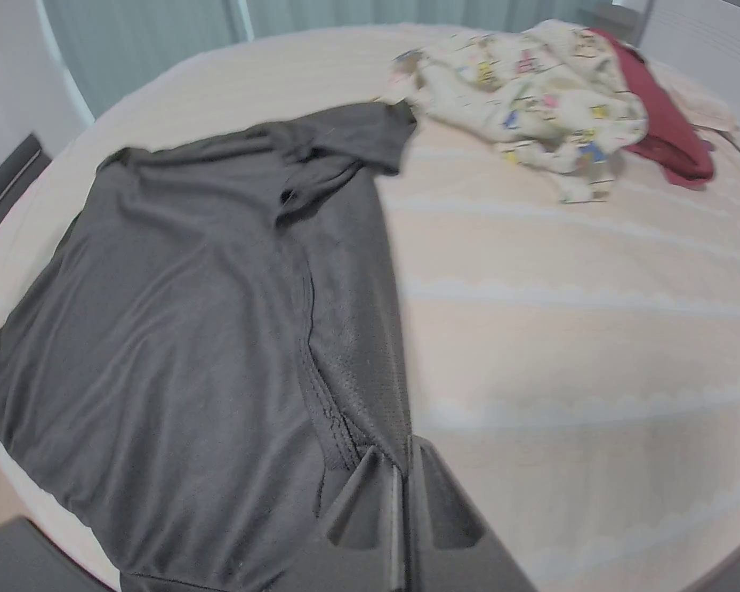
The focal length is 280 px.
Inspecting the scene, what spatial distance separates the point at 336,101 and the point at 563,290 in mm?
364

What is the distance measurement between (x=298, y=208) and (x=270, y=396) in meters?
0.133

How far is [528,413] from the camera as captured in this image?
127 millimetres

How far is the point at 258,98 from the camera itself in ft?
1.252

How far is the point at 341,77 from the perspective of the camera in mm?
394

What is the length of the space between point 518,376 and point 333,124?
26.0 cm

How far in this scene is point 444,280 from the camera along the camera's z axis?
17.5 cm

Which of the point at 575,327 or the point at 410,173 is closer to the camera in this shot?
the point at 575,327

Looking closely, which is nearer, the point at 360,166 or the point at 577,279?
the point at 577,279

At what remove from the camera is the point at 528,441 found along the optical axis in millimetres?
119

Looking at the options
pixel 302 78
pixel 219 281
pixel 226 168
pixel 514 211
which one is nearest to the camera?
pixel 219 281

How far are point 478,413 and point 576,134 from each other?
241mm

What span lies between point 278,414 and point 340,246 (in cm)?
10.3

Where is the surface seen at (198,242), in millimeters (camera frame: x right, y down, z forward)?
(-142, -44, 208)

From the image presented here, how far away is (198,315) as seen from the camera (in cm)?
16.5

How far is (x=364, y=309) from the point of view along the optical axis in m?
0.144

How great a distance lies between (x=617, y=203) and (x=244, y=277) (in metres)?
0.336

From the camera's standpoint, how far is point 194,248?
0.206 metres

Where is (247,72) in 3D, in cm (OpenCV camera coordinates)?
(-28.7, -50.2, 49.9)

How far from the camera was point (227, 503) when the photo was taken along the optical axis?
4.17 inches

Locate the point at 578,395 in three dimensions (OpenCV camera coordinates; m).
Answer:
(0.118, 0.057, 0.126)

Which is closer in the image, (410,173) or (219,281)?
(219,281)

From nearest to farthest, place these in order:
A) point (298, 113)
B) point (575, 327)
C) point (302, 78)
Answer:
1. point (575, 327)
2. point (298, 113)
3. point (302, 78)
